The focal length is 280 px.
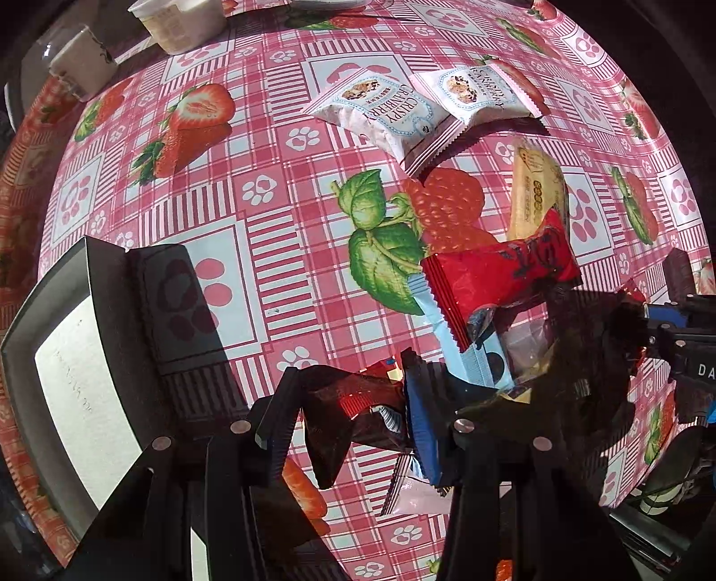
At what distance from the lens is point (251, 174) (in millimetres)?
127

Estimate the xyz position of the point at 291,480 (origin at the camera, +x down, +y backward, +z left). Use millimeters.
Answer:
(90, -117, 31)

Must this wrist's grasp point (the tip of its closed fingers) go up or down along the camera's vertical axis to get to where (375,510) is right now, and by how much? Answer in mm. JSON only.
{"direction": "down", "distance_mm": 76}

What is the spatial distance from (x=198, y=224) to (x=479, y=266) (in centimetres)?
13.8

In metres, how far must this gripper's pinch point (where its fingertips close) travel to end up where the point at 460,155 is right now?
0.134

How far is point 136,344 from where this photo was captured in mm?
113

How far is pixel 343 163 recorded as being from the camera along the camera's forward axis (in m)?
0.129

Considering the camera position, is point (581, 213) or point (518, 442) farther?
point (581, 213)

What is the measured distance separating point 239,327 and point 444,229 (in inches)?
4.33

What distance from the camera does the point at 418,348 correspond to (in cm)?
12.4

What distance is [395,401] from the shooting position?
0.357 ft

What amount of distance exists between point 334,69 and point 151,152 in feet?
0.437

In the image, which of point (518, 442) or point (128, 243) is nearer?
point (518, 442)

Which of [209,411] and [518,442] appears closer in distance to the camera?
[518,442]

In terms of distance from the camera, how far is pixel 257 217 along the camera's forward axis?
12.5cm

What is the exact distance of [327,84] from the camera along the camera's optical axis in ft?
0.435

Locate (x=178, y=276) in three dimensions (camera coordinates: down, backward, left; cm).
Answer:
(-1.4, -12.2, 9.0)

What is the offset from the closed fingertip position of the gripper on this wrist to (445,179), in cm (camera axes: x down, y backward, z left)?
(-10.1, 0.0, -4.9)

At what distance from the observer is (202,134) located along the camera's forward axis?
0.127m

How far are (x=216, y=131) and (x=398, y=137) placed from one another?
10.7cm

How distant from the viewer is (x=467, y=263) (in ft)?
0.353

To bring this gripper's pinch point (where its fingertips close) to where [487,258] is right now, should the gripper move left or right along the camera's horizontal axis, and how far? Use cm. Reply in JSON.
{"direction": "right", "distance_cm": 5.8}

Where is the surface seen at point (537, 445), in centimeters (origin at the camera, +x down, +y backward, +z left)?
(4.2, -6.1, -5.5)

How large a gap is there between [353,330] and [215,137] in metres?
0.138

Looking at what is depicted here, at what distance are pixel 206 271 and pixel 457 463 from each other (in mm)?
133
